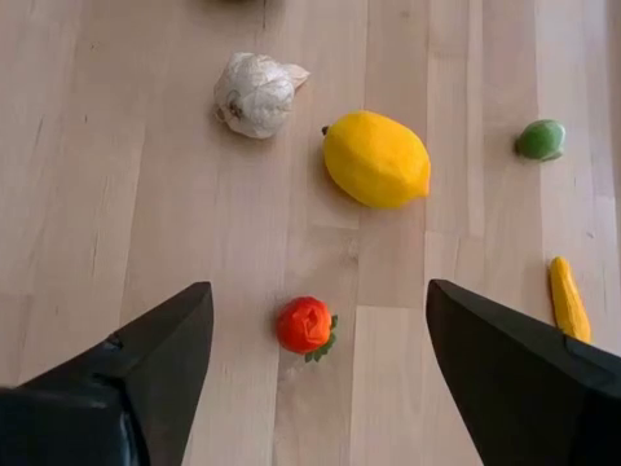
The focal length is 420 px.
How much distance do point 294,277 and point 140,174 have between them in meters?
0.112

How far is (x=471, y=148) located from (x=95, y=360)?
0.994 feet

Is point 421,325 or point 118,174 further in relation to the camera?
point 421,325

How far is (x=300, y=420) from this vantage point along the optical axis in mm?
249

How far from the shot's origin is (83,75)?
0.791 feet

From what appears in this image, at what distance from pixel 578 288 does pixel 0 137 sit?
39.4cm

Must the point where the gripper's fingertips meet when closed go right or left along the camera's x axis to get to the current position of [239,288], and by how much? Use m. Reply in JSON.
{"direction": "left", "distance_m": 0.044}

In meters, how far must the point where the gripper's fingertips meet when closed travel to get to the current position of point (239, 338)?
0.149

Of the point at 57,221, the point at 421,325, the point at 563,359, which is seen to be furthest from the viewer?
the point at 421,325

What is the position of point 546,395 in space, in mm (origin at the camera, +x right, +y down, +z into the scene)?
(36, 25, 68)

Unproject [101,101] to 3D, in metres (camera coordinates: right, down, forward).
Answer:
(-0.126, -0.079, 0.242)

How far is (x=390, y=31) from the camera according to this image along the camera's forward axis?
0.310 metres

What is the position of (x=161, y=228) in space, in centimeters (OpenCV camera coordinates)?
(-8.9, -0.3, 24.2)

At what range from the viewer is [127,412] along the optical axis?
60 millimetres

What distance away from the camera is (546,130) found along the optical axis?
307mm

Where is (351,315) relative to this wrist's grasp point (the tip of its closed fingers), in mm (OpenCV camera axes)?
(24, 33, 159)

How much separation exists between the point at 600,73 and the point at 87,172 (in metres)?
0.399

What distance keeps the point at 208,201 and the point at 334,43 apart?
0.473 feet

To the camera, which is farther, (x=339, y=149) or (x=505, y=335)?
(x=339, y=149)

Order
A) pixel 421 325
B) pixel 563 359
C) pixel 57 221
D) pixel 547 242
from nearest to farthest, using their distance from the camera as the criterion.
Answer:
1. pixel 563 359
2. pixel 57 221
3. pixel 421 325
4. pixel 547 242

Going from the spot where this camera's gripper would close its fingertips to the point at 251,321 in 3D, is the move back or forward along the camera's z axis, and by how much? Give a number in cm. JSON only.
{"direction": "forward", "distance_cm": 14.0}

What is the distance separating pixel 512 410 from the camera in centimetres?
7.6

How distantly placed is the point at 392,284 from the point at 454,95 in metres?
0.149

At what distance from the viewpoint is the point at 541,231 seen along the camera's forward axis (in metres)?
0.320

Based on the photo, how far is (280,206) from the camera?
0.871ft

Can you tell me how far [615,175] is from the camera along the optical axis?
1.141ft

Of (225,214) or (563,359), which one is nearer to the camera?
(563,359)
